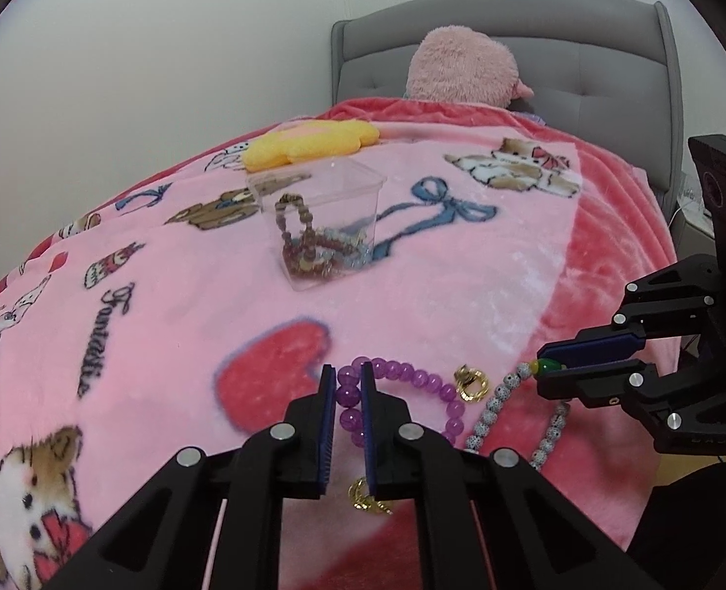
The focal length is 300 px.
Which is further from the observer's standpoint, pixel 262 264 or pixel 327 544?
pixel 262 264

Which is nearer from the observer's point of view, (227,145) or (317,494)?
(317,494)

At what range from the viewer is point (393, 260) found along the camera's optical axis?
25.2 centimetres

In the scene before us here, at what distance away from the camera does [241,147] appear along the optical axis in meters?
0.837

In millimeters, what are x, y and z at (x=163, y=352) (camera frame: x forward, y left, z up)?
(182, 145, -41)

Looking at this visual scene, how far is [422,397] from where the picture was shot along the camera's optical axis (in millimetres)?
154

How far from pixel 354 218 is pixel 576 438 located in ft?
0.680

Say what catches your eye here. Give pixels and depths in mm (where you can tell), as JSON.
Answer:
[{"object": "pink blanket", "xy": [208, 266], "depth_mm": 269}, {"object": "purple bead bracelet", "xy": [411, 374]}, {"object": "grey headboard", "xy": [601, 59]}, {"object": "pink plush toy", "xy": [458, 65], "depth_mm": 702}, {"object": "yellow flower cushion", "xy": [306, 141], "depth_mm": 537}, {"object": "clear plastic box", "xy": [323, 217]}]

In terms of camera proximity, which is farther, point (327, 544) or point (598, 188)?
point (598, 188)

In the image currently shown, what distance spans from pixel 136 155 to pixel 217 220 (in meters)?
0.982

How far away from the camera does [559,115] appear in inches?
24.75

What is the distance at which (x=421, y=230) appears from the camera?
28.5 cm

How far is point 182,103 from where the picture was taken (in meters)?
0.892

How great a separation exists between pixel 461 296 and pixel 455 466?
0.157 meters

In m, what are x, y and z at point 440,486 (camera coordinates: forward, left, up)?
(0.058, -0.018, -0.044)

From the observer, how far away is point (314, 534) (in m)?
0.101

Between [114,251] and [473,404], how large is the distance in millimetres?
503

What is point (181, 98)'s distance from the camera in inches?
34.62
